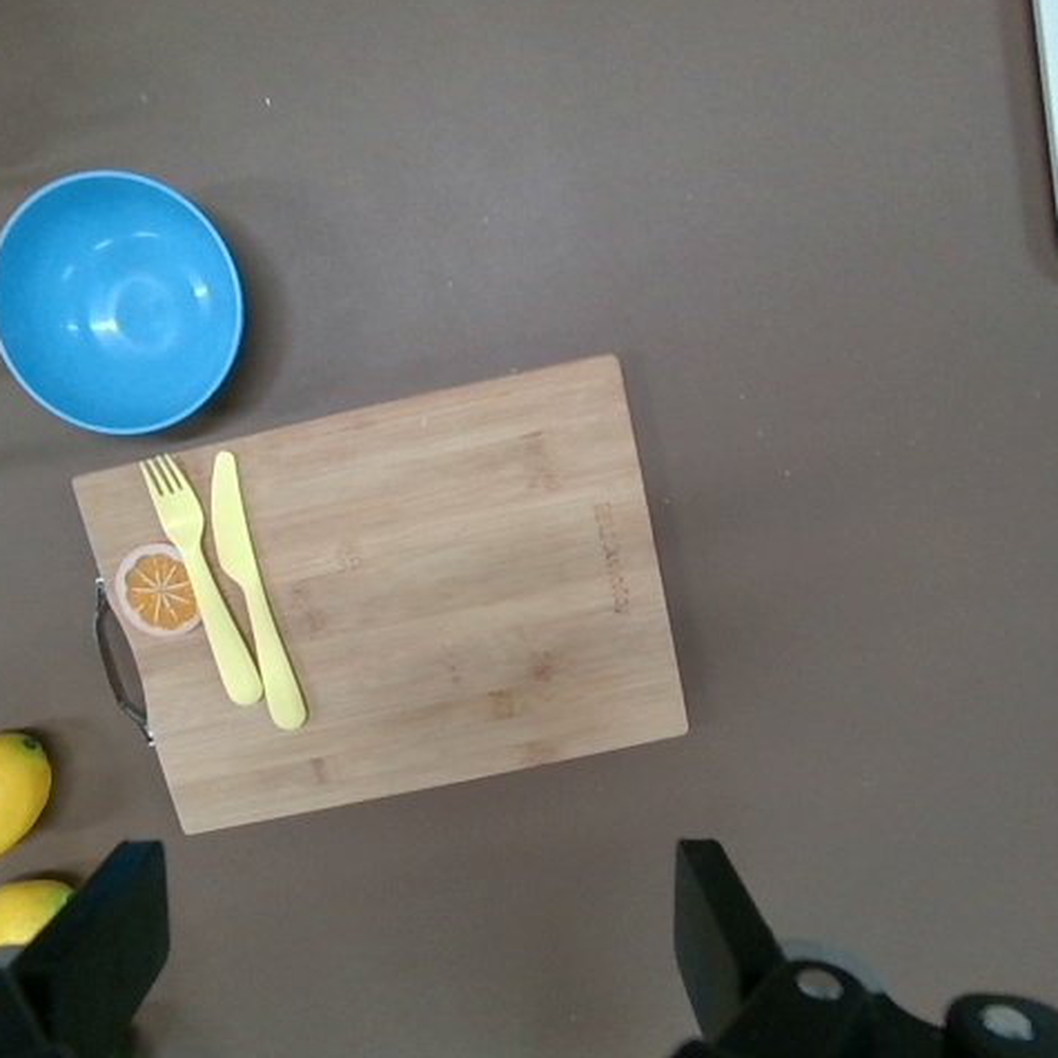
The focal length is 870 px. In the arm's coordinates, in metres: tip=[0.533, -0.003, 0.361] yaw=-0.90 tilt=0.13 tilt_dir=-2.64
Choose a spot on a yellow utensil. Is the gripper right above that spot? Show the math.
Yellow utensil: at (181, 513)
Where the gripper would land: (472, 507)
Error right in the picture ≈ -0.170 m
Error up in the picture ≈ 0.001 m
Picture right, in the arm's axes = (cos(yaw), sin(yaw)) = (cos(-0.90), sin(-0.90)) = (0.622, -0.783)
Picture up, in the arm's axes = (-sin(yaw), cos(yaw)) = (0.783, 0.622)
Move = error right * picture right + error up * picture up = -0.170 * (0.622, -0.783) + 0.001 * (0.783, 0.622) = (-0.105, 0.134) m
Goal = tip + move = (0.533, -0.003) + (-0.105, 0.134) = (0.428, 0.131) m
Length of the move = sqrt((-0.105)^2 + 0.134^2) = 0.170 m
Lined up (within 0.02 m)? 0.170 >= 0.02, so no
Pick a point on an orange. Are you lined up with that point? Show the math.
Orange: at (154, 589)
Where the gripper would land: (472, 507)
Error right in the picture ≈ -0.191 m
Error up in the picture ≈ -0.045 m
Picture right, in the arm's axes = (cos(yaw), sin(yaw)) = (cos(-0.90), sin(-0.90)) = (0.622, -0.783)
Picture up, in the arm's axes = (-sin(yaw), cos(yaw)) = (0.783, 0.622)
Move = error right * picture right + error up * picture up = -0.191 * (0.622, -0.783) + (-0.045) * (0.783, 0.622) = (-0.154, 0.122) m
Goal = tip + move = (0.533, -0.003) + (-0.154, 0.122) = (0.379, 0.119) m
Length of the move = sqrt((-0.154)^2 + 0.122^2) = 0.196 m
Lined up (within 0.02 m)? 0.196 >= 0.02, so no
